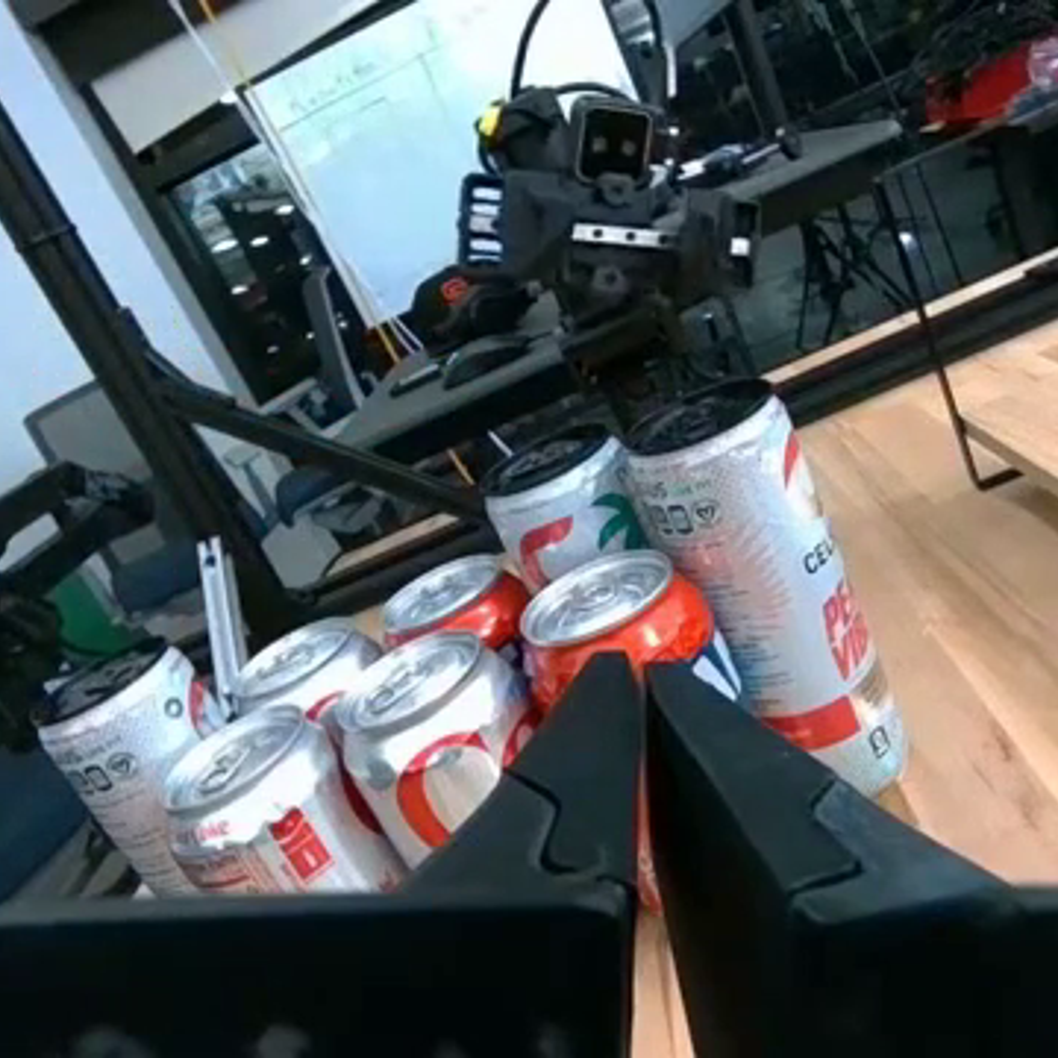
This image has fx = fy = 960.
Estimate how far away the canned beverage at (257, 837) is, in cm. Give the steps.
Actual size ≈ 5.5 cm
Opposite edges: (189, 878), (343, 787)
Apparent size = √((343 − 189)² + (878 − 787)²) = 179 px
Depth = focal length × actual size / apparent size = 960 × 5.5 / 179 = 29.5 cm
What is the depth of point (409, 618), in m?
0.37
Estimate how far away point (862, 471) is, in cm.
62.0
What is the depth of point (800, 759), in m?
0.08
